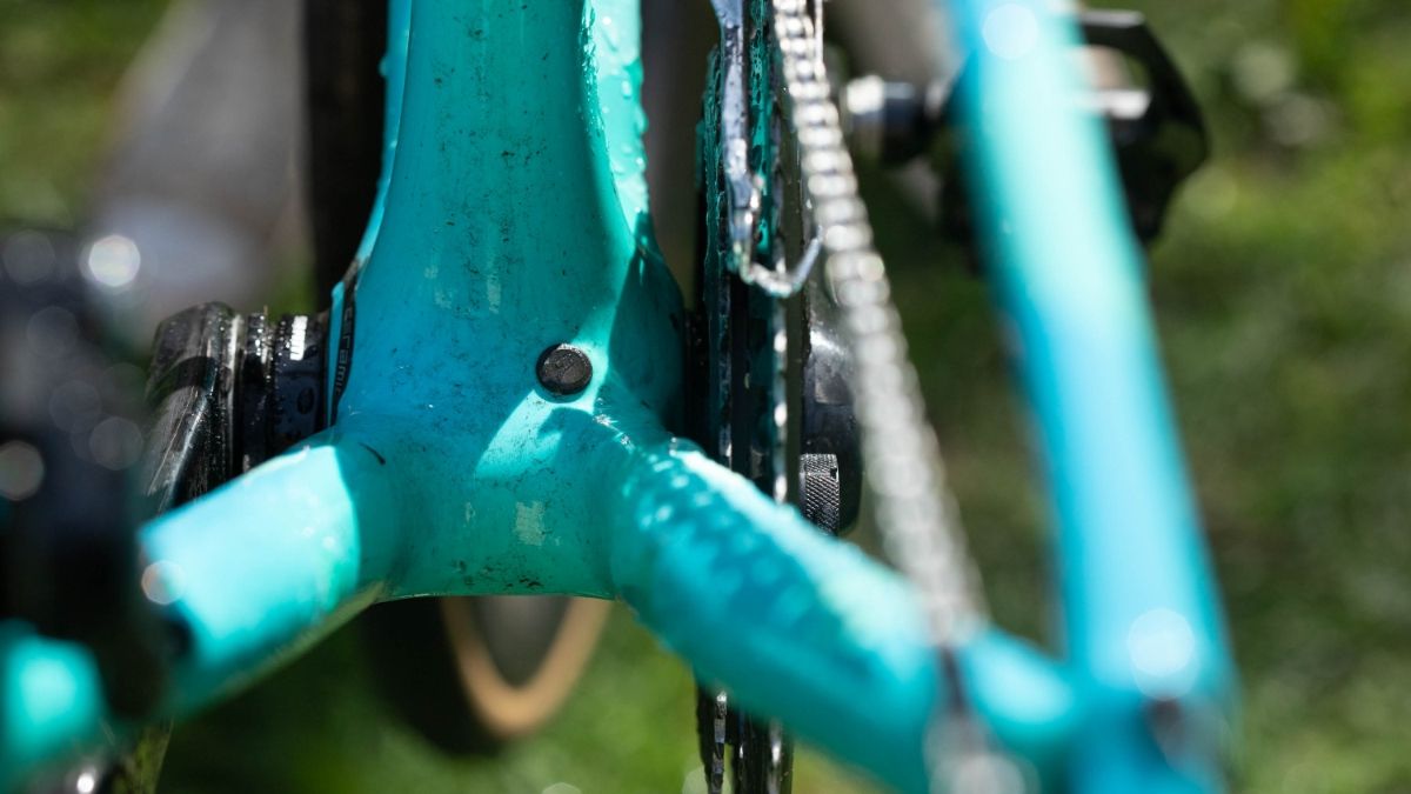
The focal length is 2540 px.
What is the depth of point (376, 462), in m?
0.519
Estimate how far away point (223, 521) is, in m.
0.471
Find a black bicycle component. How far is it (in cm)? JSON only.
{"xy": [1124, 109], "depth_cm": 66.3}
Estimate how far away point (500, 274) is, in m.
0.545
